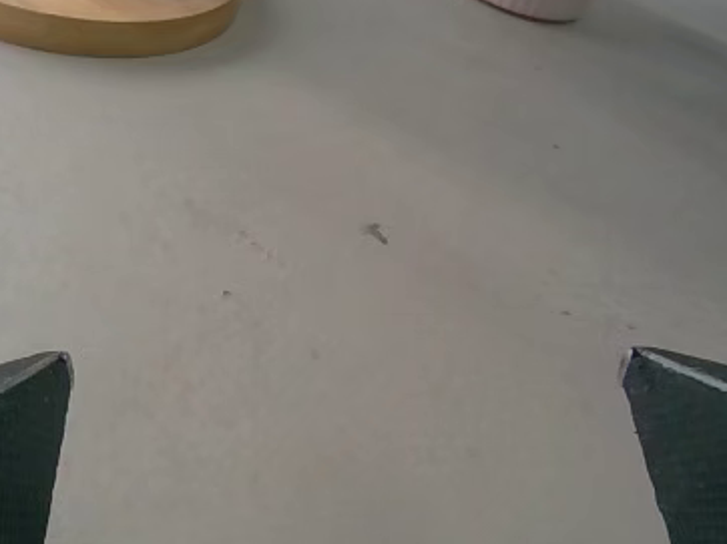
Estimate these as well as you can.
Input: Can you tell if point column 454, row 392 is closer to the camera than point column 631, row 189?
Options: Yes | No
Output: Yes
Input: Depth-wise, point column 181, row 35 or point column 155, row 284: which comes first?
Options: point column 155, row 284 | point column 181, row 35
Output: point column 155, row 284
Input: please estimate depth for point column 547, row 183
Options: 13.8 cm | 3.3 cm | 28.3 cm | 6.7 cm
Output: 28.3 cm
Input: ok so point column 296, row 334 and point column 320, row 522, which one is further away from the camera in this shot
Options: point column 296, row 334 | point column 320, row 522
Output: point column 296, row 334
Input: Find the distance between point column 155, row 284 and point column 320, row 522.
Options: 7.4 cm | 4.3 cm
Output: 7.4 cm
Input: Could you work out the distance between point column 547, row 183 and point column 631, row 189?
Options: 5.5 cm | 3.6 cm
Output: 3.6 cm
